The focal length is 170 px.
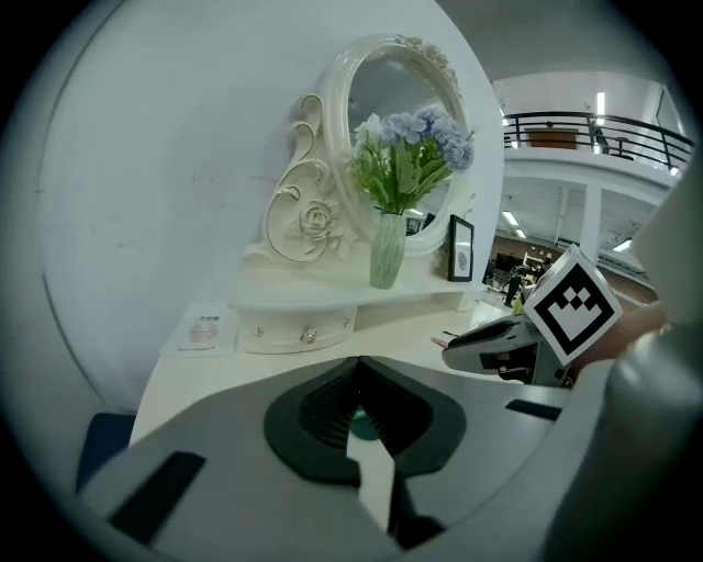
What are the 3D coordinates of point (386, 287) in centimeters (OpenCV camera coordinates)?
(5.7, 1.4, 28.5)

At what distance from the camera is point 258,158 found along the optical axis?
0.800ft

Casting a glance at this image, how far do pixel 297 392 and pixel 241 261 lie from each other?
10.66 inches

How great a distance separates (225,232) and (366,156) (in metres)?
0.28

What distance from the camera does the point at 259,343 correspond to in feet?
0.65

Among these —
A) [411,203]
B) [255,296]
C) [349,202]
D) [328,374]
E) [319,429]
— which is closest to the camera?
[319,429]

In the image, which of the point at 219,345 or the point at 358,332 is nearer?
the point at 219,345

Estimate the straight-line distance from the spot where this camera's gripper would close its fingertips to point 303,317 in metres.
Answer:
0.12

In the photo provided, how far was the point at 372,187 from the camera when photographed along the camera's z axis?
244mm

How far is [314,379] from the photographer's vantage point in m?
0.08

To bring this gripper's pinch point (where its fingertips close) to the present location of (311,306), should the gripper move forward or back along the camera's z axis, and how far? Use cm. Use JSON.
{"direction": "forward", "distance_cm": 8.5}

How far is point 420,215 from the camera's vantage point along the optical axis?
523 millimetres

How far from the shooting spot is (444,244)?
19.18 inches

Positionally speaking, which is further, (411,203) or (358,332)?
(358,332)

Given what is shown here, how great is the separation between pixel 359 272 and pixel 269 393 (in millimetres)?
320

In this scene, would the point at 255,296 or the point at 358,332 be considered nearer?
the point at 255,296

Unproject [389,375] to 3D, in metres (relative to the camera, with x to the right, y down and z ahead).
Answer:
(0.019, 0.051, 0.079)

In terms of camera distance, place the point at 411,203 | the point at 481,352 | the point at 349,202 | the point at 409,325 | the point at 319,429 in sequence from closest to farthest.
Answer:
the point at 319,429 → the point at 481,352 → the point at 411,203 → the point at 349,202 → the point at 409,325

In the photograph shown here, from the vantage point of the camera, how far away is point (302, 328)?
21.3 centimetres

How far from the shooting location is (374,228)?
0.34 m

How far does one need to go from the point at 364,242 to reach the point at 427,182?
0.589 feet

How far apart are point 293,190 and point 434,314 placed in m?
0.45

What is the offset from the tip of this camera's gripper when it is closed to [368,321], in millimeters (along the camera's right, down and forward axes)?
(26, 39, 245)

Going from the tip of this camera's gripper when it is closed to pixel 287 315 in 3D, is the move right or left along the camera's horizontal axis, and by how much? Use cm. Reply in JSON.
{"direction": "left", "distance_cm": 9.1}

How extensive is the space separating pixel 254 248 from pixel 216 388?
0.22m

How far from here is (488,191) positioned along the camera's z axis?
2.094ft

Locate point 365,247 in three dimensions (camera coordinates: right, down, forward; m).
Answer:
(0.027, -0.070, 0.364)
